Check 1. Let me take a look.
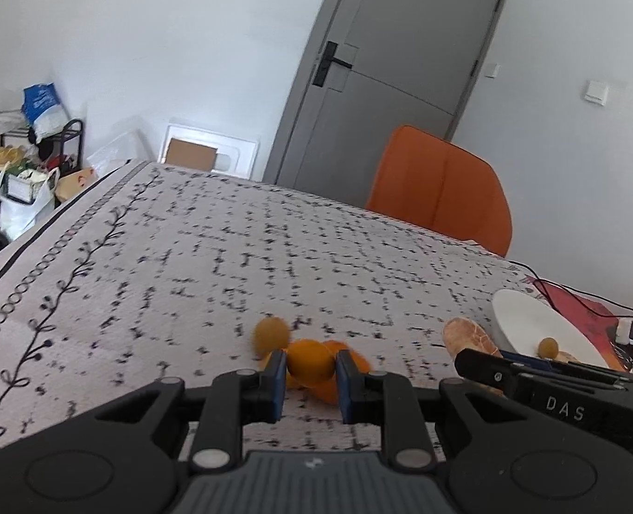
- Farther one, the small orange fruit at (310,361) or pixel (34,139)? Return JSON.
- {"answer": "pixel (34,139)"}
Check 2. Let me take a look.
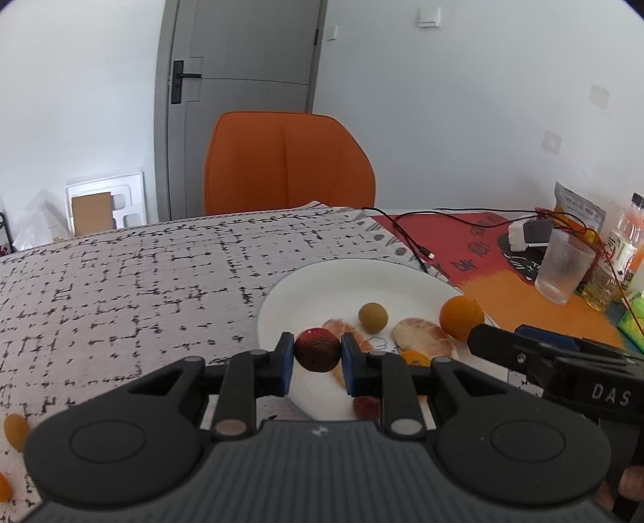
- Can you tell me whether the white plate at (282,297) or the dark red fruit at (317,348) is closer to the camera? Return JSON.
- {"answer": "dark red fruit"}
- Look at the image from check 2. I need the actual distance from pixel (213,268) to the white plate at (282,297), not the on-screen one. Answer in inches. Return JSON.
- {"answer_in": 5}
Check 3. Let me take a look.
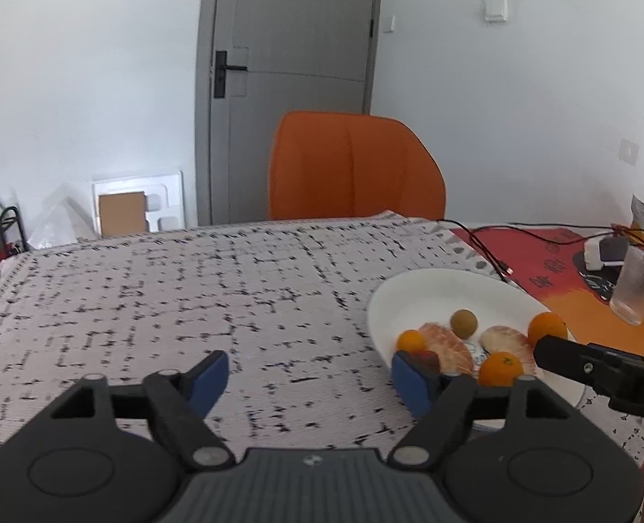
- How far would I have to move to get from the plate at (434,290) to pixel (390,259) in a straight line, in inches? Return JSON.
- {"answer_in": 4}
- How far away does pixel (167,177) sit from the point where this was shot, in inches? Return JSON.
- {"answer_in": 59}
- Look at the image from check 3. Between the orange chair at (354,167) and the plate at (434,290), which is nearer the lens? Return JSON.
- {"answer": "plate"}
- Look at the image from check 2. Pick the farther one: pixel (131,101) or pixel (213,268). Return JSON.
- {"answer": "pixel (131,101)"}
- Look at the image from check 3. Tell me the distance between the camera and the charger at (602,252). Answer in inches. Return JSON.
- {"answer_in": 19}
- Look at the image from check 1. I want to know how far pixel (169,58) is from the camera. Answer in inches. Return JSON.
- {"answer_in": 53}
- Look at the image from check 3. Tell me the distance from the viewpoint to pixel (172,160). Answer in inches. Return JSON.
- {"answer_in": 58}
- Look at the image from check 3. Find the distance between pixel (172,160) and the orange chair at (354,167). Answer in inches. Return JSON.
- {"answer_in": 42}
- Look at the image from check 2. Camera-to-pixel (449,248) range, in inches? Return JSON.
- {"answer_in": 19}
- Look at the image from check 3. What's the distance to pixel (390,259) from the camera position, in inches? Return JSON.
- {"answer_in": 17}
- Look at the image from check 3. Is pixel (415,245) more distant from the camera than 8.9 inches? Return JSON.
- {"answer": true}
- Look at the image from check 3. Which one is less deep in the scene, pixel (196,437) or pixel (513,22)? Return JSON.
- {"answer": "pixel (196,437)"}
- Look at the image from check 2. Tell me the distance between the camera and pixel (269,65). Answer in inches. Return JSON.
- {"answer_in": 52}
